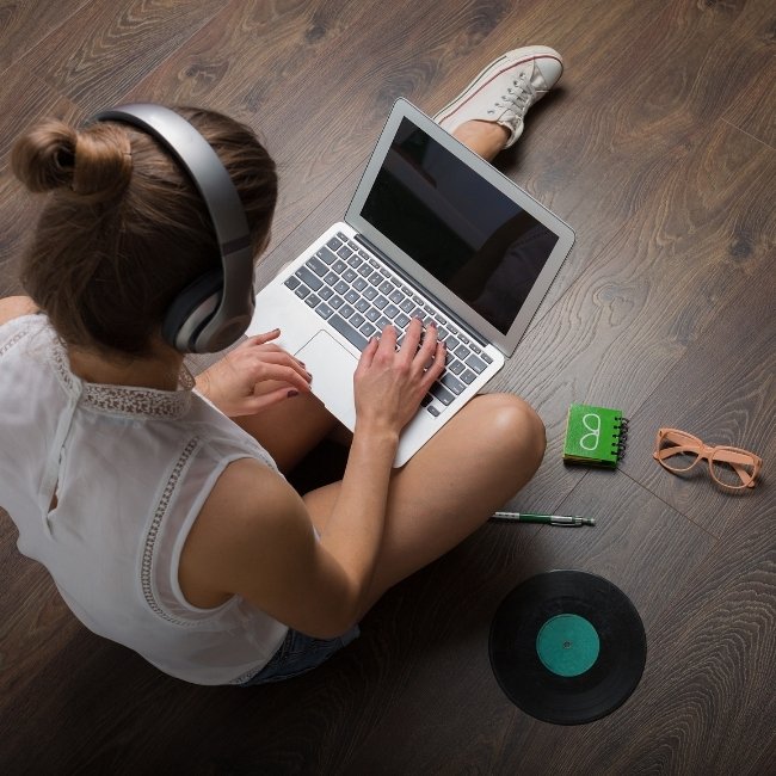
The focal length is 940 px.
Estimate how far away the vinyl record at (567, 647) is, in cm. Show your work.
Edge pixels: (488, 647), (646, 647)
Actual size parallel to the image plane ~ 23.7 cm
Apparent size = 646 - 488 = 158 px
Distance = focal length * actual size / apparent size = 940 * 23.7 / 158 = 141.0 cm
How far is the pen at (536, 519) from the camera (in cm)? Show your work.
Edge pixels: (492, 516), (595, 523)
Actual size parallel to the image plane ~ 16.1 cm
Apparent size = sqrt((595 - 492)**2 + (523 - 516)**2) = 103 px
Distance = focal length * actual size / apparent size = 940 * 16.1 / 103 = 146.9 cm
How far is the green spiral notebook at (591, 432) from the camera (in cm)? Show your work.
Edge pixels: (564, 436), (627, 436)
Actual size parallel to the image plane ~ 9.8 cm
Apparent size = 627 - 564 = 63 px
Distance = focal length * actual size / apparent size = 940 * 9.8 / 63 = 146.2 cm
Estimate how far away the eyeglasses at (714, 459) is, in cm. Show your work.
Edge pixels: (655, 445), (759, 477)
Actual size parallel to the image plane ~ 17.0 cm
Apparent size = sqrt((759 - 655)**2 + (477 - 445)**2) = 109 px
Distance = focal length * actual size / apparent size = 940 * 17.0 / 109 = 146.6 cm
